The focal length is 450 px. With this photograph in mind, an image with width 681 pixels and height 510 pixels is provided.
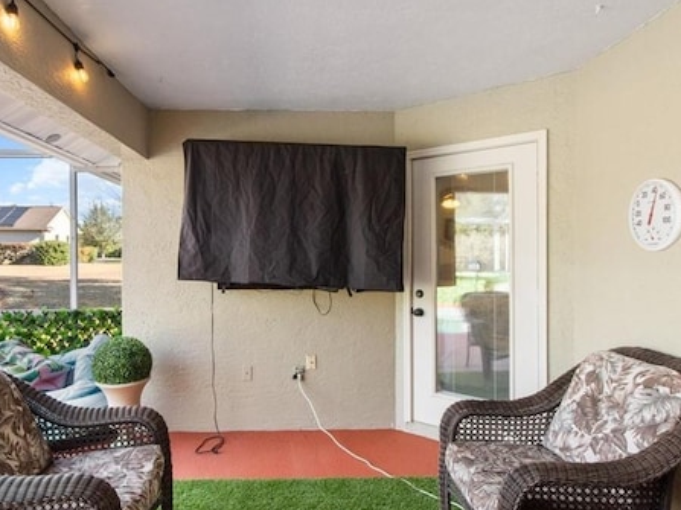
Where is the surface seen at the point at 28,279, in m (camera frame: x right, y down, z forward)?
(-3.35, 0.26, 4.63)

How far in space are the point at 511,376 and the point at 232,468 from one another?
194cm

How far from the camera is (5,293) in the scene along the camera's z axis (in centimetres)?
455

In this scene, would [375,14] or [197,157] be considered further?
[197,157]

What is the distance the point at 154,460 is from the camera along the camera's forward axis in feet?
6.20

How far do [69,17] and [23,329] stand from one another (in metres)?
3.44

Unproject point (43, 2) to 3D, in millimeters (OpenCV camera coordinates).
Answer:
(-1313, -1114, 1924)

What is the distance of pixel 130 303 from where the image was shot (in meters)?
3.34

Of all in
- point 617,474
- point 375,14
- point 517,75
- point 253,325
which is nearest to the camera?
point 617,474

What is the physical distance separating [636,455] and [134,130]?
3.29 metres

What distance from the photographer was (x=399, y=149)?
3264 mm

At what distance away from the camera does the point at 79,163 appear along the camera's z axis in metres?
4.41

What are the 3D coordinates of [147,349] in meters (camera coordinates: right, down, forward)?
(-1.38, 0.68, 3.12)

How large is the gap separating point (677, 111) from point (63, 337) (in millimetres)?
5089

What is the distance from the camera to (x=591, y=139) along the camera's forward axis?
8.88ft

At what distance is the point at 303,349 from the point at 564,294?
1.84 metres

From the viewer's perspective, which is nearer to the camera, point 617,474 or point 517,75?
point 617,474

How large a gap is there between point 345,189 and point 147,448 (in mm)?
2040

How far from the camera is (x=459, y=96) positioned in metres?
3.25

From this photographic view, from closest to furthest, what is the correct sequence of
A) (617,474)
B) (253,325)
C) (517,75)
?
(617,474), (517,75), (253,325)

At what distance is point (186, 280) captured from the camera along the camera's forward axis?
321 cm

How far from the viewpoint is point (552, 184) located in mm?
2946

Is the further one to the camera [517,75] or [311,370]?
[311,370]
